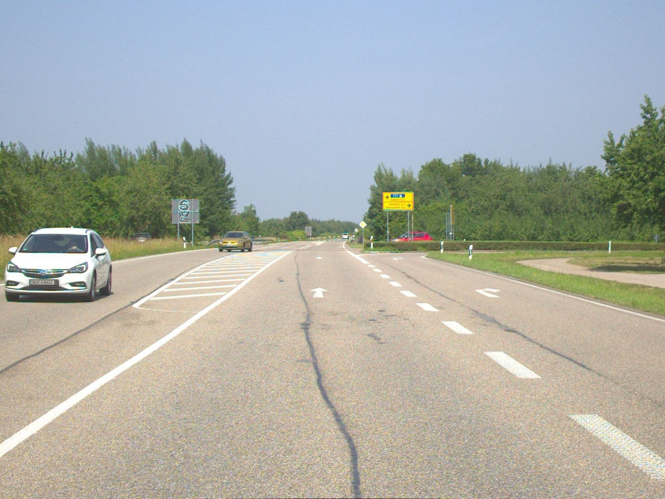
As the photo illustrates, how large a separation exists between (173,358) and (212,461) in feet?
24.6

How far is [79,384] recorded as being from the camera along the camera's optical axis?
13.6 meters

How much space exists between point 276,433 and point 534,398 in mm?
3216

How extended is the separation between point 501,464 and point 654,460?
1068 mm

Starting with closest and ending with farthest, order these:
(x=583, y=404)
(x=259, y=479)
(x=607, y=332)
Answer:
(x=259, y=479), (x=583, y=404), (x=607, y=332)

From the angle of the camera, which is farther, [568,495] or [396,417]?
[396,417]

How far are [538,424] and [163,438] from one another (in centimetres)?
291

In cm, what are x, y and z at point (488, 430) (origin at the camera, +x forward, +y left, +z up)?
(1070, -117, -135)

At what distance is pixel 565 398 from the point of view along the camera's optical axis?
41.6ft

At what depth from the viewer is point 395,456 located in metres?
9.45

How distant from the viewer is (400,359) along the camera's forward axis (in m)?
16.5

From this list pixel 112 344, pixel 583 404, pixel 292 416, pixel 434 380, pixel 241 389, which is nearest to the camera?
pixel 292 416

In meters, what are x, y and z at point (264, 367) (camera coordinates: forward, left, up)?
(15.59, 0.75, -1.28)

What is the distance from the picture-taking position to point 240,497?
7.96 metres

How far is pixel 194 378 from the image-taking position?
1425 centimetres

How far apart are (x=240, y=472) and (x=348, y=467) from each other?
2.36 ft

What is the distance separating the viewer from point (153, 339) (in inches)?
769

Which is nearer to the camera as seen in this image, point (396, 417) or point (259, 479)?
point (259, 479)

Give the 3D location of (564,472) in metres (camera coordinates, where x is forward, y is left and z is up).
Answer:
(8.92, -1.45, -1.38)

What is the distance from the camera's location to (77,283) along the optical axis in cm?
2909

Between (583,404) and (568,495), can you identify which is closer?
(568,495)

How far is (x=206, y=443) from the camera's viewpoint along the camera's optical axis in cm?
992

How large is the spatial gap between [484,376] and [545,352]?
3.26m
